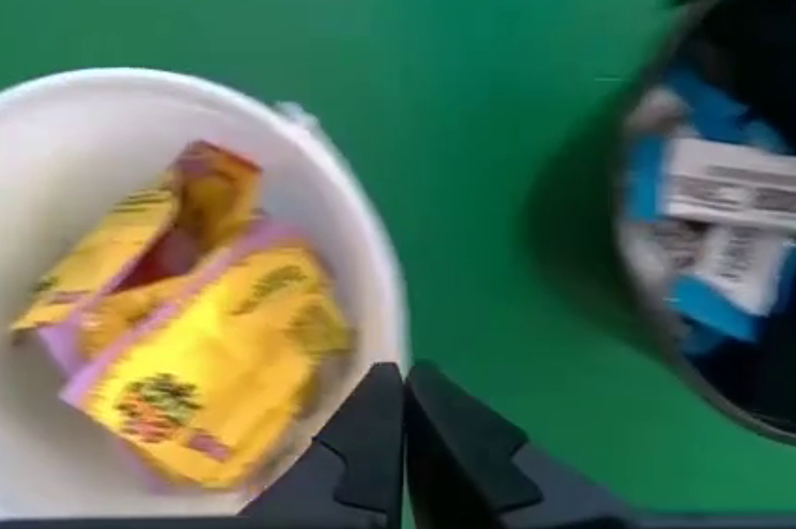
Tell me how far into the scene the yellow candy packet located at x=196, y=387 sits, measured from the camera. The depth is 19.1 cm.
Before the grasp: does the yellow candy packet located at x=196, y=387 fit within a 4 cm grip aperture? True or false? false
